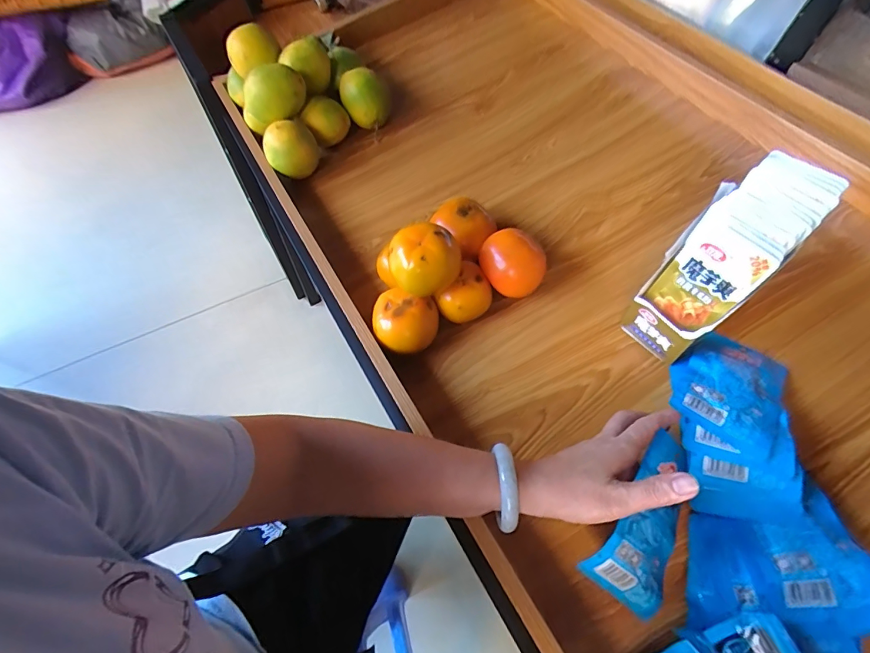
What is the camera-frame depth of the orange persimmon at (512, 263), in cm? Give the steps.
Edges: (513, 227), (513, 298)
Actual size parallel to the image plane ≈ 8.6 cm
Size in pixels = 298 - 227 = 71 px
Focal length ≈ 430 px
Depth = focal length · actual size / size in pixels = 430 · 8.6 / 71 = 52.1 cm
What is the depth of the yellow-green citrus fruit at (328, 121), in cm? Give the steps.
Edges: (310, 98), (341, 142)
Actual size parallel to the image plane ≈ 9.0 cm
Size in pixels = √((341 - 310)² + (142 - 98)²) = 54 px
Depth = focal length · actual size / size in pixels = 430 · 9.0 / 54 = 71.7 cm
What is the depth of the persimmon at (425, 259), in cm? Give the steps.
Edges: (425, 222), (425, 296)
Actual size parallel to the image plane ≈ 8.7 cm
Size in pixels = 296 - 222 = 74 px
Depth = focal length · actual size / size in pixels = 430 · 8.7 / 74 = 50.6 cm
